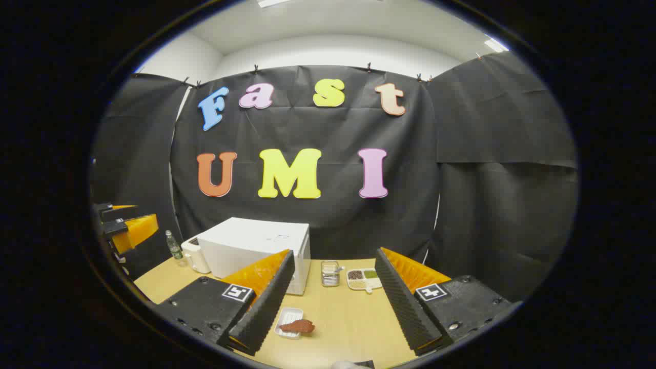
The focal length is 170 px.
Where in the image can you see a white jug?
[197, 256]

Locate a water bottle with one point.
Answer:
(174, 246)

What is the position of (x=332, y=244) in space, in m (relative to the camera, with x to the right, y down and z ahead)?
(0.017, 0.381, 0.937)

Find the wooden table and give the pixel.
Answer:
(353,323)

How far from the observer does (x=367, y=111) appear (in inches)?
34.63

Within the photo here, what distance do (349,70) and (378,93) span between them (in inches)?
11.35

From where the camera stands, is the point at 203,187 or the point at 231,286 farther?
the point at 203,187

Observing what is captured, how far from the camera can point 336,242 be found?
3.070 feet

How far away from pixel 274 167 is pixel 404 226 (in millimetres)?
871

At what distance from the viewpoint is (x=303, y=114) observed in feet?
2.938

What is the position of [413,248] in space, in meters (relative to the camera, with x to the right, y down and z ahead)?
(0.552, 0.448, 0.927)

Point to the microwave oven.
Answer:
(256, 248)

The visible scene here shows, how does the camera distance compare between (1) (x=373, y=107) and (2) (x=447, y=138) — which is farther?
(1) (x=373, y=107)

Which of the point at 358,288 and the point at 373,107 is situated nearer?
the point at 358,288

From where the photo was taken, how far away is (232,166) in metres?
0.865

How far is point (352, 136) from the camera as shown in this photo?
0.899m

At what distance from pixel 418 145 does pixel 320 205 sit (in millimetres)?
725

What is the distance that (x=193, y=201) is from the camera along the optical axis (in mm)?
861

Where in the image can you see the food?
(297,326)

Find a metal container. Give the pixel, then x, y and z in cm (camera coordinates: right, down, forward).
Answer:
[330, 273], at (0.3, 40.4, 61.0)

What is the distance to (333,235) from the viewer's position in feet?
3.056

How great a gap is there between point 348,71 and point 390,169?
822mm

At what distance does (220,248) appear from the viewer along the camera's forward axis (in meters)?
0.460
